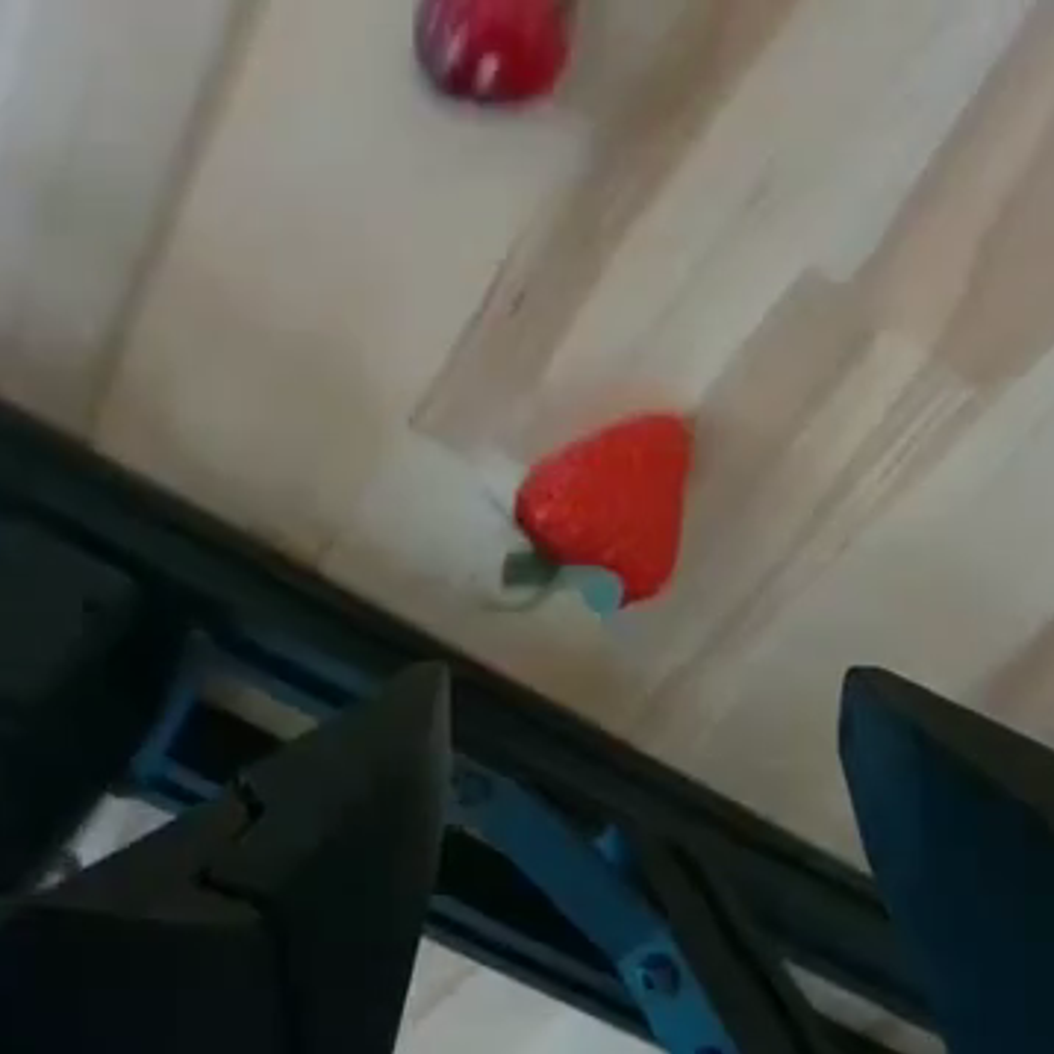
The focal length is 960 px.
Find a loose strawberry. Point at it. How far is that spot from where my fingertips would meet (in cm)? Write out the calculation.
Where the fingertips would meet: at (650, 705), depth ≈ 11.0 cm
Loose strawberry: at (607, 504), depth ≈ 18.4 cm
Forward = object depth - fingertip depth = 18.4 - 11.0 = 7.4 cm
Right of the fingertips ≈ -0.1 cm
Down from the fingertips ≈ -2.6 cm
Total distance = sqrt(forward^2 + right^2 + down^2) = sqrt(7.4^2 + (-0.1)^2 + (-2.6)^2) = 7.8 cm
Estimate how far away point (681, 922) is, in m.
0.215
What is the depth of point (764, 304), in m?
0.179
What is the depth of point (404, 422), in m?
0.198
